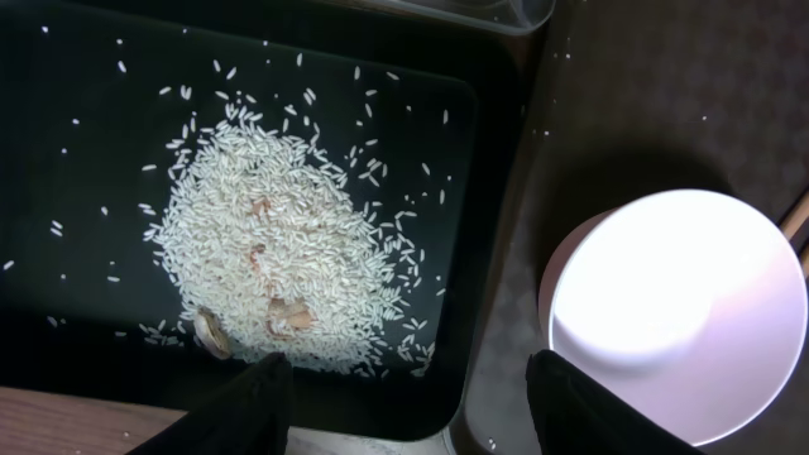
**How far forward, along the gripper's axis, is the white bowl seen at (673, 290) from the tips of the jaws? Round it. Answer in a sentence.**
The approach depth from the fingertips to the white bowl is about 12 centimeters.

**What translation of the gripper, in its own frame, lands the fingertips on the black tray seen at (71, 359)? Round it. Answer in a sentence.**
The fingertips will meet the black tray seen at (71, 359) after a gripper-frame move of 17 centimeters left, 7 centimeters down and 8 centimeters forward.

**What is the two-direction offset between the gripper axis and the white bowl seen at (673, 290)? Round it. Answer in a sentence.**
The alignment correction needed for the white bowl seen at (673, 290) in the end effector's frame is 15 centimeters right and 6 centimeters down.

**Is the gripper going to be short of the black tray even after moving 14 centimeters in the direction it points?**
No

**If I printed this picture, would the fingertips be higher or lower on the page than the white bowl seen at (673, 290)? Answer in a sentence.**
In the picture, the fingertips appear lower than the white bowl seen at (673, 290).

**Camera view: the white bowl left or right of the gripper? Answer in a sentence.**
Compared with the jaws, the white bowl is off to the right.

